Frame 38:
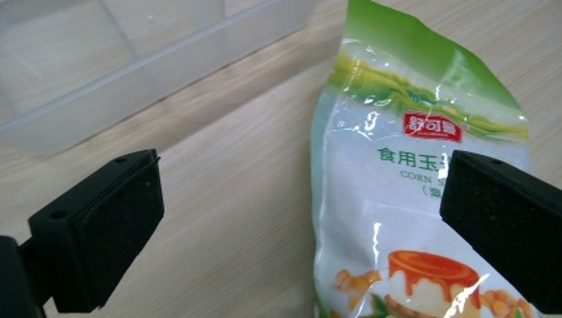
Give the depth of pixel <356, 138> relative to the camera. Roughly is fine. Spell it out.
Seventeen centimetres.
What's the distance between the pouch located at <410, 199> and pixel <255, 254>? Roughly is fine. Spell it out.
Nine centimetres.
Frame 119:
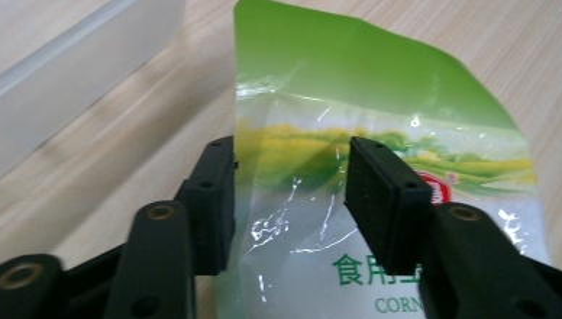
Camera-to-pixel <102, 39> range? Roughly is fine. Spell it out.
Nine centimetres.
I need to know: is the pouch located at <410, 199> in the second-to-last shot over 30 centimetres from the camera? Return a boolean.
False
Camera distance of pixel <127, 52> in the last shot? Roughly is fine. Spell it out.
Eleven centimetres.
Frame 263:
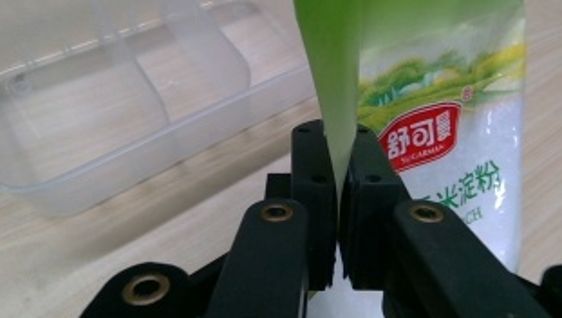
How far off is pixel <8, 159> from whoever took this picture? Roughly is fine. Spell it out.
Twenty-four centimetres.
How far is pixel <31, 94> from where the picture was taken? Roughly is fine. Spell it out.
Twenty-seven centimetres.
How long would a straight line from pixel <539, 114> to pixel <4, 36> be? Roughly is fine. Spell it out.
Forty centimetres.
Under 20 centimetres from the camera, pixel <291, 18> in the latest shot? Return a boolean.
False
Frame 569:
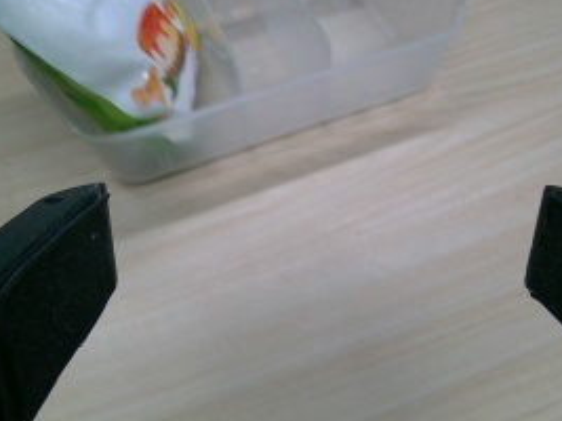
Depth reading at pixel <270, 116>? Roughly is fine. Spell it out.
Twenty-six centimetres.
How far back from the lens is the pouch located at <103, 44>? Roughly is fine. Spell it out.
Twenty-one centimetres.
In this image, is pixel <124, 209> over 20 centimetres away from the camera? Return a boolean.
True
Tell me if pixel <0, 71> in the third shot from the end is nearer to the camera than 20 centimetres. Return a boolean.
True
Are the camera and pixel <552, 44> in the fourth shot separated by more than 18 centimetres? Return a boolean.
True
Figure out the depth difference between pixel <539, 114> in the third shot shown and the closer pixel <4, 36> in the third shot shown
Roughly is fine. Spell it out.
Four centimetres.
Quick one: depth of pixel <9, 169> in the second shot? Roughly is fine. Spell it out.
Eleven centimetres.
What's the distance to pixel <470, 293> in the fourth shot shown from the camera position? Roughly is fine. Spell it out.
Twenty-three centimetres.
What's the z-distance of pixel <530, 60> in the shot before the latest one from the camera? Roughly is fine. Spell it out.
Thirty-four centimetres.
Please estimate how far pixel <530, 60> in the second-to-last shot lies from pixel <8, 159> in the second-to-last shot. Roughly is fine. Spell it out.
Forty-one centimetres.
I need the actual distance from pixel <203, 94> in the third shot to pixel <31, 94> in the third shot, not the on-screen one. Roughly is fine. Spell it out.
Eleven centimetres.
